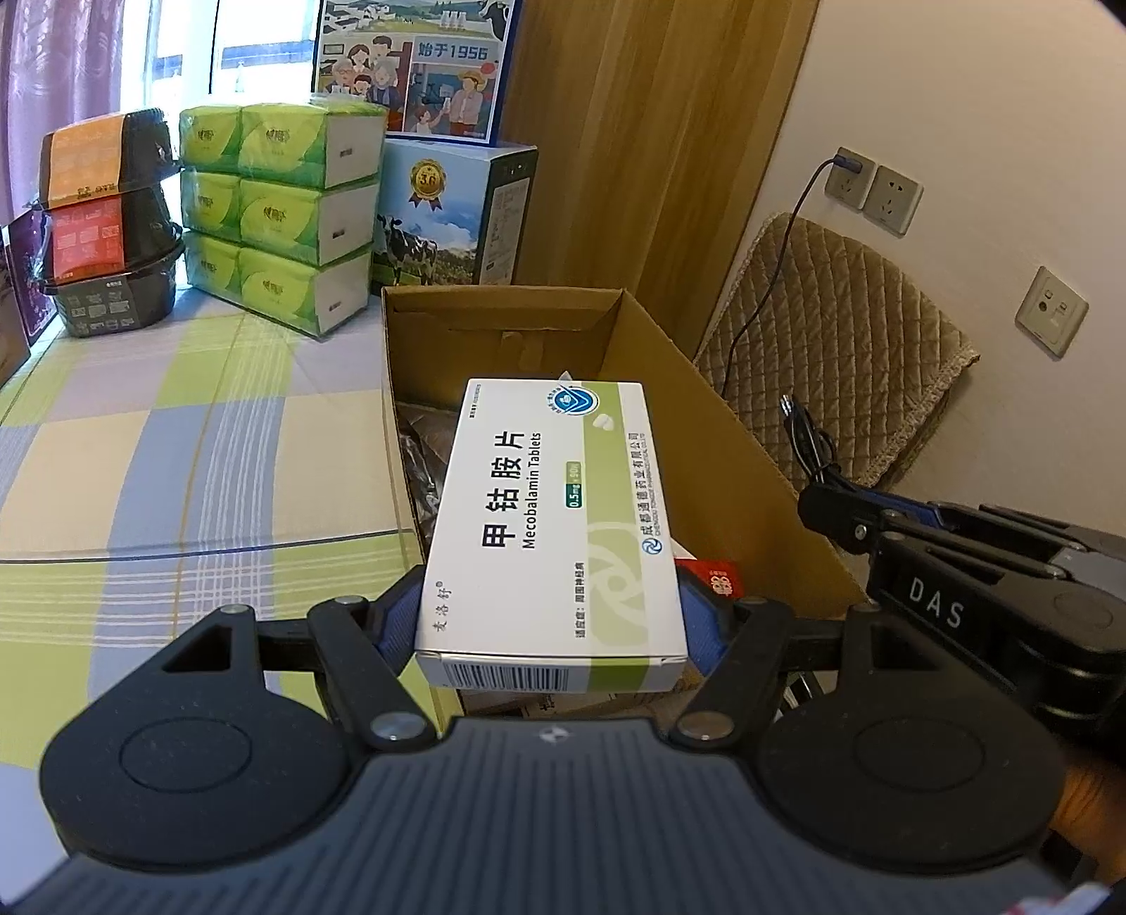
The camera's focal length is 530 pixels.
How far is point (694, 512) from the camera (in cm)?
38.8
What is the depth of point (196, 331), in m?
0.506
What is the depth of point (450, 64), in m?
0.451
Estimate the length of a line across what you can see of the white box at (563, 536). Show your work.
Physical size: about 6.8 cm
Endpoints: (435, 534), (671, 539)
Size in pixels = sqrt((671 - 435)^2 + (539 - 534)^2) = 236 px
